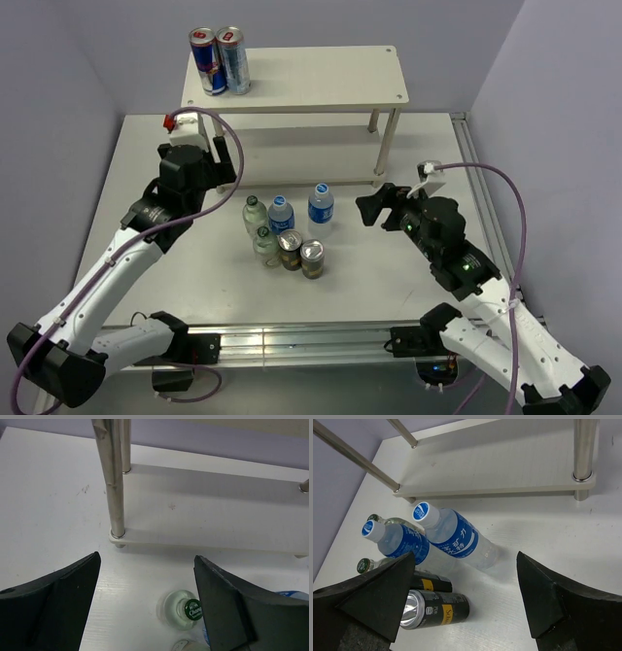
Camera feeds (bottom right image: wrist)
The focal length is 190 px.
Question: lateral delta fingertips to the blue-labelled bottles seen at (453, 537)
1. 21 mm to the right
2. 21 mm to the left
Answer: 2

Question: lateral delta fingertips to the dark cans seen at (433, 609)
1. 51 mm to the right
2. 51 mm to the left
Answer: 2

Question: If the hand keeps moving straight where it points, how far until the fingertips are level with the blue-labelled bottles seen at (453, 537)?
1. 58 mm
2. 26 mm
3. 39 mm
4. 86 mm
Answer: 4

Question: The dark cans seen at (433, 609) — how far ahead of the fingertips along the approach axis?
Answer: 13 mm

